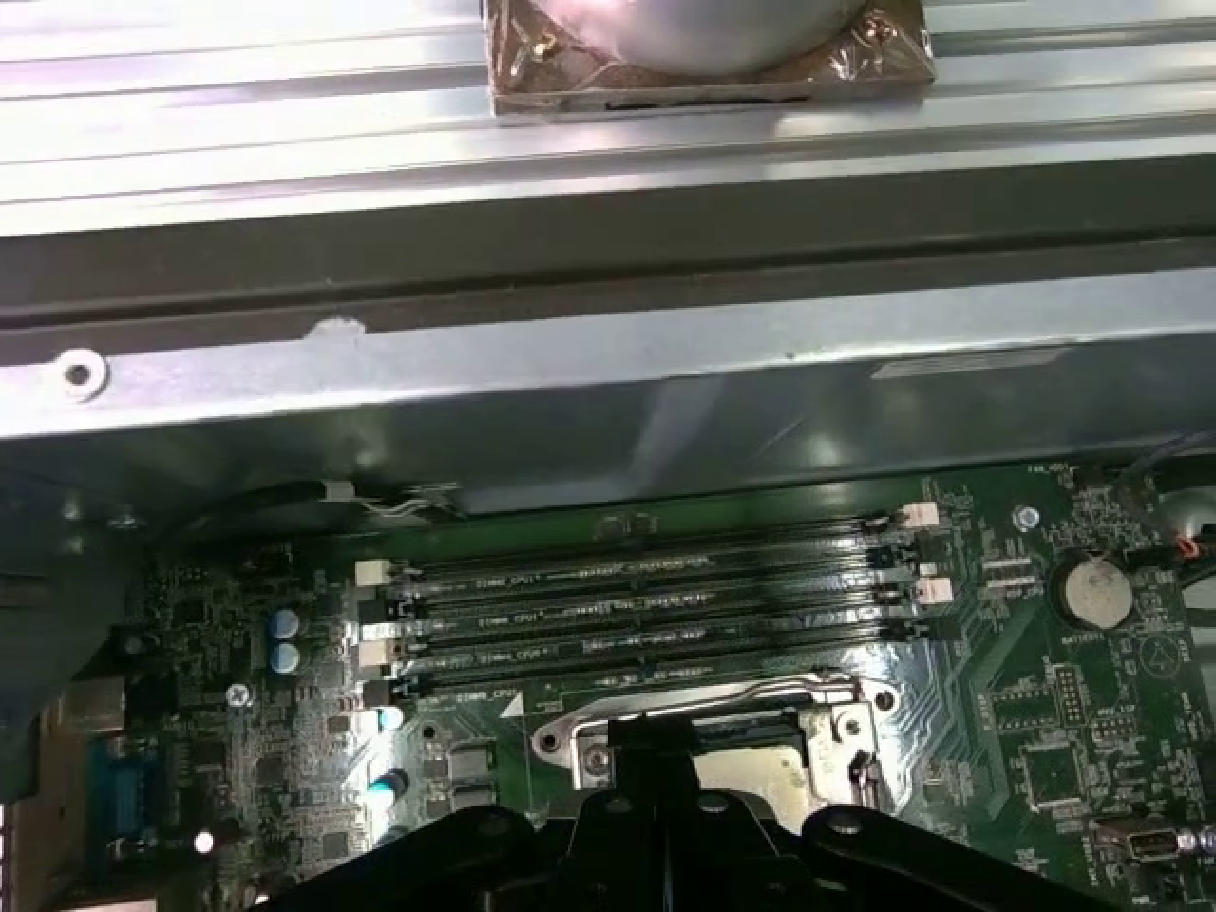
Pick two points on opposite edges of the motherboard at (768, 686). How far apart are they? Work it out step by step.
Actual span ≈ 29.7 cm
Edges: (127, 689), (1201, 685)
Apparent span = √((1201 − 127)² + (689 − 685)²) = 1074 px
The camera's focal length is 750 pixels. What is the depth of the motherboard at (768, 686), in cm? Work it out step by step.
Distance from the camera = focal length × actual span / apparent span = 750 × 29.7 / 1074 = 20.7 cm
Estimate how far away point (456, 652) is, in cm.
21.0
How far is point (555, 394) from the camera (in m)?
0.073
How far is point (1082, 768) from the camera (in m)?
0.213
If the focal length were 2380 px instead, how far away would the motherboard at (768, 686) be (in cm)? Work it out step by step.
Distance from the camera = focal length × actual span / apparent span = 2380 × 29.7 / 1074 = 65.8 cm
